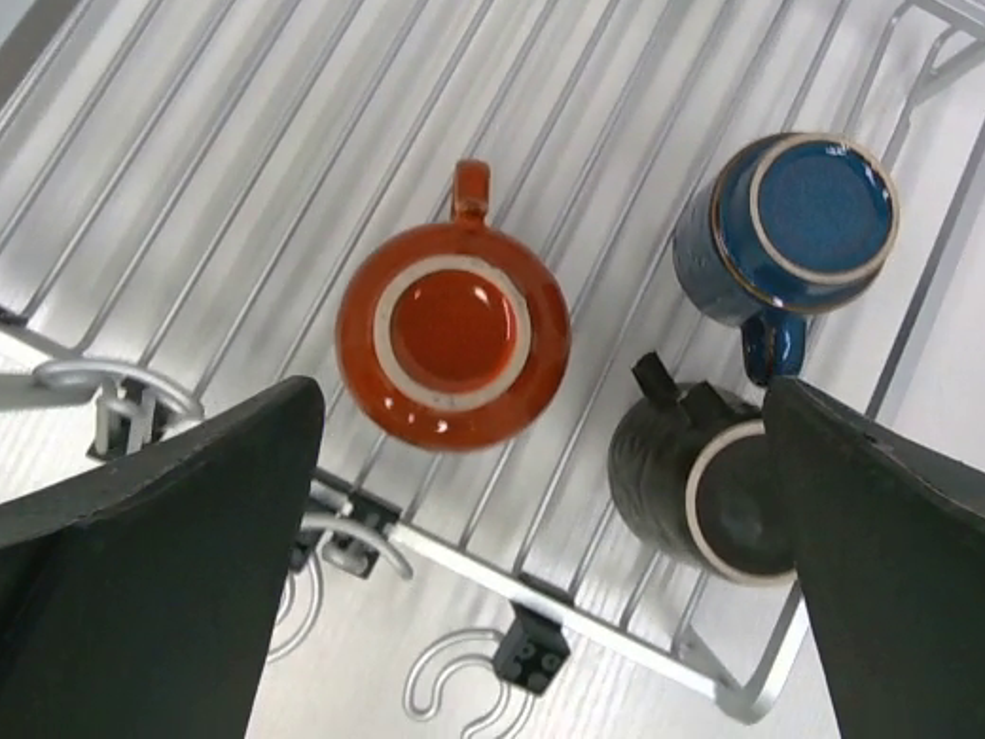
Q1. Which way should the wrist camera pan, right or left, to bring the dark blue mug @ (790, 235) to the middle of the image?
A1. right

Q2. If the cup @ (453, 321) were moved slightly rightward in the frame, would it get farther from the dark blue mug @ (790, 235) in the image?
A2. no

